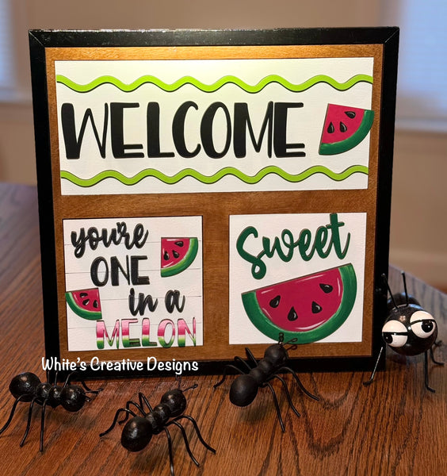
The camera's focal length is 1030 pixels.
From this photo, how wide is the square wooden sign?
(A) 240.9 cm (B) 117.1 cm (C) 57.0 cm (D) 27.7 cm
Answer:
D
How long is the green wavy line at pixel (215,84)?
(A) 95.7 cm (B) 193.6 cm (C) 47.4 cm (D) 23.4 cm
Answer:
D
Depth reading at the green wavy line at pixel (215,84)?
(A) 33.9 cm (B) 22.4 cm (C) 51.3 cm (D) 77.7 cm
Answer:
D
